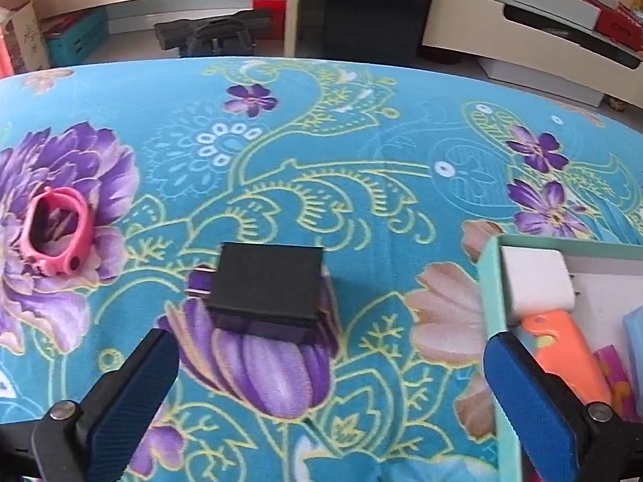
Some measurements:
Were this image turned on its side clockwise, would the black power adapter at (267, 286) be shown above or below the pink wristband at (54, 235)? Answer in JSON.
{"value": "below"}
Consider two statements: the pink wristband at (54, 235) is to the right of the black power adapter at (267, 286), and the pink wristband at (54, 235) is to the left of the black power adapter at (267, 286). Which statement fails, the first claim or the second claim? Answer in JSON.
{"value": "the first claim"}
